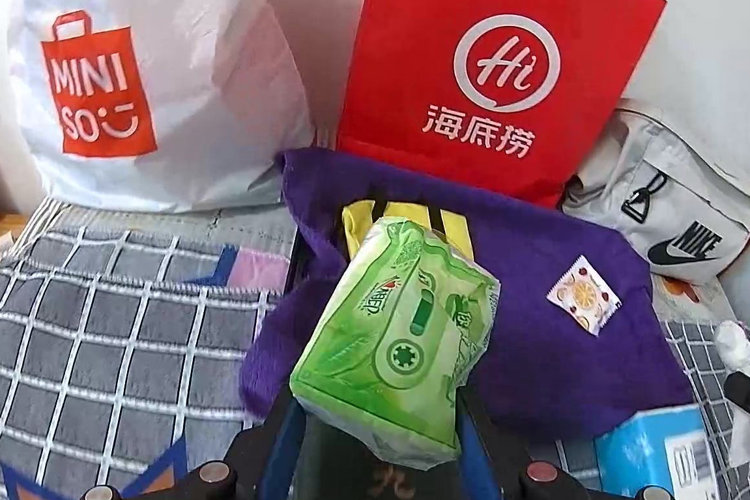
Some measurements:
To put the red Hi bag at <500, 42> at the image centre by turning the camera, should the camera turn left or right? right
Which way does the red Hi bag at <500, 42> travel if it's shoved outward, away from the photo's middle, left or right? right
